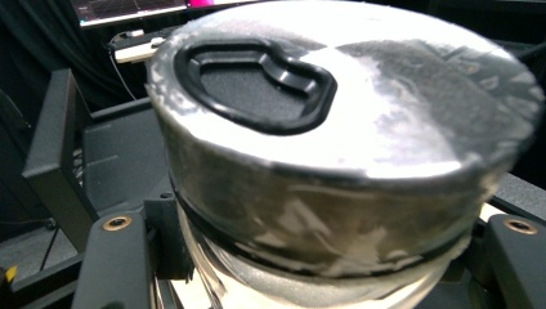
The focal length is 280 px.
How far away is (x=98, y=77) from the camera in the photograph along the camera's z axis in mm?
1882

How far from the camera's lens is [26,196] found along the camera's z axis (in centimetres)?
134.2

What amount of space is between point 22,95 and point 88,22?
1.777 feet

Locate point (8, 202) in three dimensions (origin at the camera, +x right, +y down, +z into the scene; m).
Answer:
(-1.250, 0.226, 1.311)

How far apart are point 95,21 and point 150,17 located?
0.302 metres

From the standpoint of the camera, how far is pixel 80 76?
1.824 metres

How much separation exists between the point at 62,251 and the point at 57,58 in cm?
117.9

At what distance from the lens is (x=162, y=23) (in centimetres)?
182.0

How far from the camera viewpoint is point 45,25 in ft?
5.328

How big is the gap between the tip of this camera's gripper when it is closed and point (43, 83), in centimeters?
220.0

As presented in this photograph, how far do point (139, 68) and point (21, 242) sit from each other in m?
1.202

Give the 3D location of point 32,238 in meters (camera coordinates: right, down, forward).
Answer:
(-1.245, 0.435, 1.437)

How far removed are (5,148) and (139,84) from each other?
940 mm

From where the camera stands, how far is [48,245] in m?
1.400

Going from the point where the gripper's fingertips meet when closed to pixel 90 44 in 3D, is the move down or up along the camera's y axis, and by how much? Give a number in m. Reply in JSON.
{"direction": "up", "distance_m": 0.714}

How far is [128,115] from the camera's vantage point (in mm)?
184

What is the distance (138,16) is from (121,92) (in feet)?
1.863

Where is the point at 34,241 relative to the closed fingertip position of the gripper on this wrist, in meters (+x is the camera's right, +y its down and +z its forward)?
(-1.235, 0.436, 1.308)

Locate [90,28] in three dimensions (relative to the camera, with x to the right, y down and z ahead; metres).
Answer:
(-1.128, -0.779, 1.714)

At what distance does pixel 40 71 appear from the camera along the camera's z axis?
169.8cm

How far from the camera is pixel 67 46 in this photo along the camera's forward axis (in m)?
1.724
